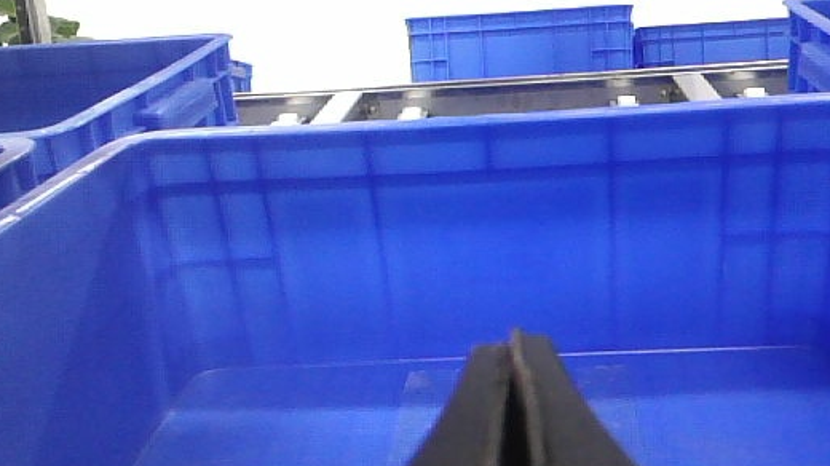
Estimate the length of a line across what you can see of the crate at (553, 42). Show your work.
True size ≈ 42.3 cm
Edge pixels: (410, 50), (630, 36)
Size in the image = √((630 − 410)² + (50 − 36)²) = 220 px
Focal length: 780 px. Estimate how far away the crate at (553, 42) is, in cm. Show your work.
Depth = focal length × true size ÷ size in the image = 780 × 42.3 ÷ 220 = 150.0 cm
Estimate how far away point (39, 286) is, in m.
0.360
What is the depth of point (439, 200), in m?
0.459
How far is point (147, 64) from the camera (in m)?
0.783
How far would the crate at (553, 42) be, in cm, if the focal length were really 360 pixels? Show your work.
Depth = focal length × true size ÷ size in the image = 360 × 42.3 ÷ 220 = 69.2 cm
